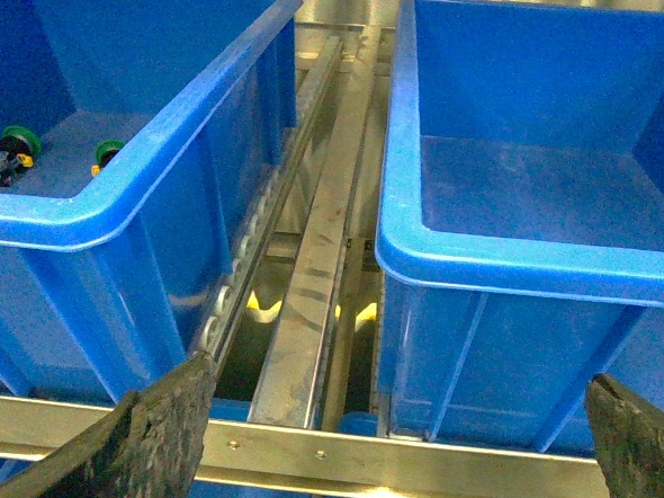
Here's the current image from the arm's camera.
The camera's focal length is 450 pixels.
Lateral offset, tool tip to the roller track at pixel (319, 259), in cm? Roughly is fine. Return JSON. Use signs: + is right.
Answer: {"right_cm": -4}
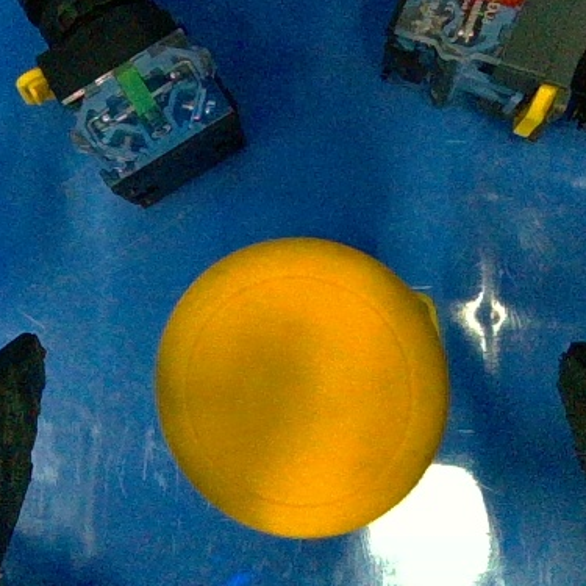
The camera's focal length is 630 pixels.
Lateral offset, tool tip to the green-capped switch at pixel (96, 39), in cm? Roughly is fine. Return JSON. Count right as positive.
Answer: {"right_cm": -4}
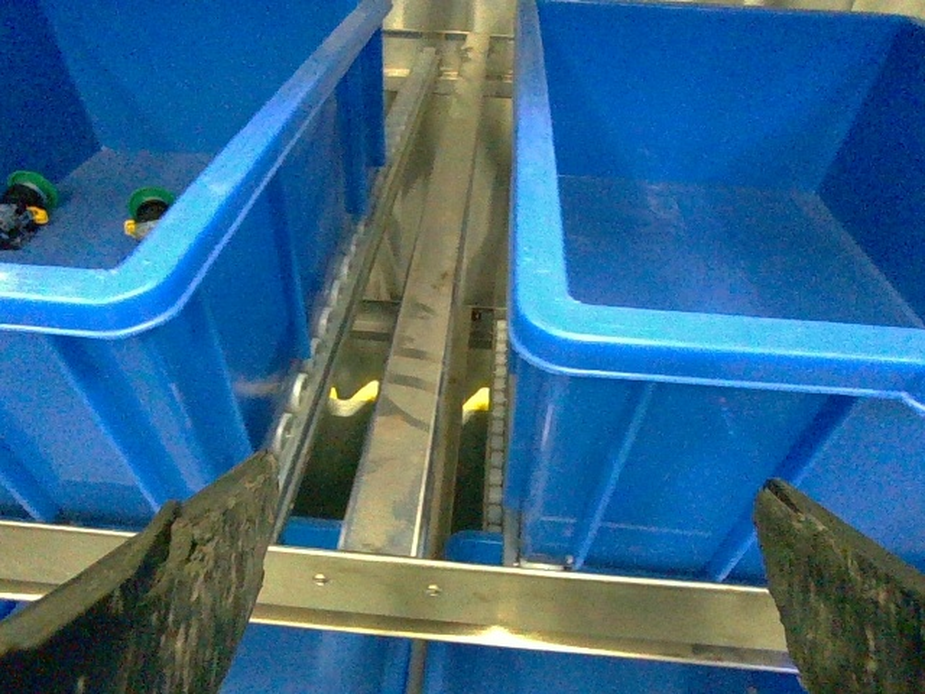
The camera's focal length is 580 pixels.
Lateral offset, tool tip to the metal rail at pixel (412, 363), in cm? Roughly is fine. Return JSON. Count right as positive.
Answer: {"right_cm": -4}
